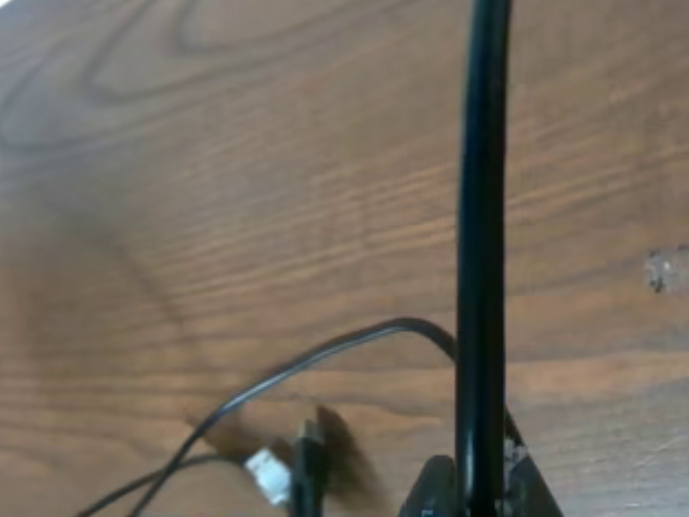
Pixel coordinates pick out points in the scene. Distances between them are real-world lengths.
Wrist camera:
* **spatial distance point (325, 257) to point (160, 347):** 0.13 meters
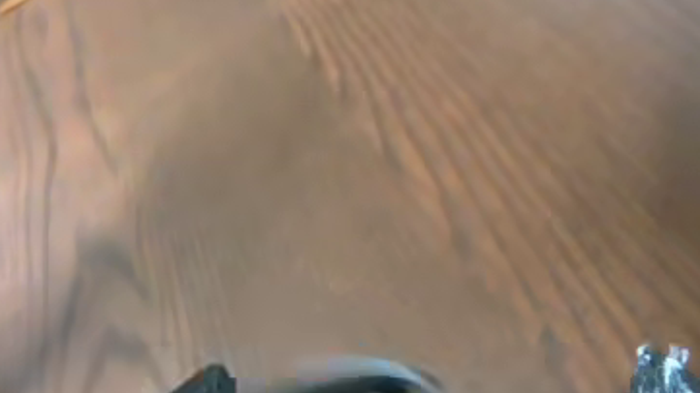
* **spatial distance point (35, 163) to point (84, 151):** 0.06 meters
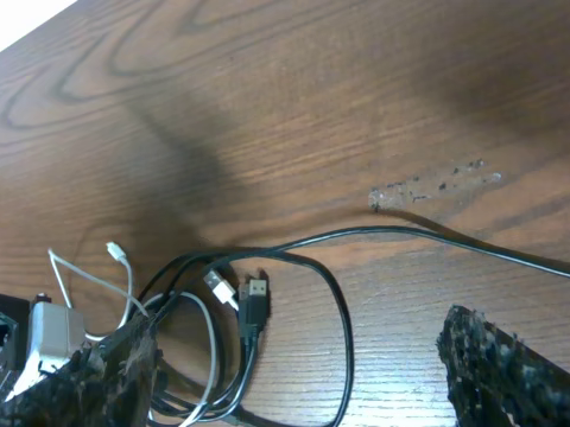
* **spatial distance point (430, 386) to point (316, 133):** 0.19 meters
